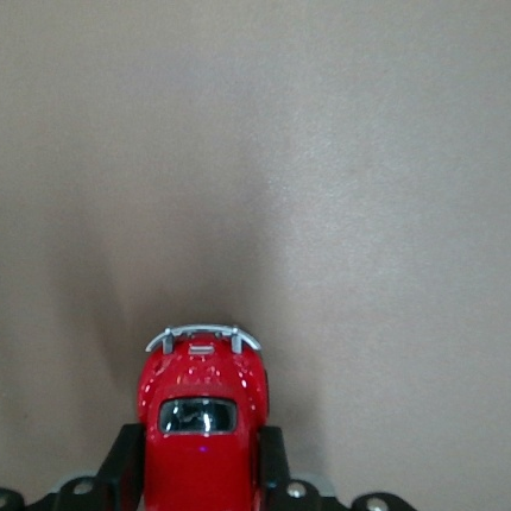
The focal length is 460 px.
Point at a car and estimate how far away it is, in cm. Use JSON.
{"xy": [203, 385], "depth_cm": 14.4}
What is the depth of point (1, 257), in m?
0.17
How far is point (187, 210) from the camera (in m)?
0.17
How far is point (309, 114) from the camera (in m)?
0.17
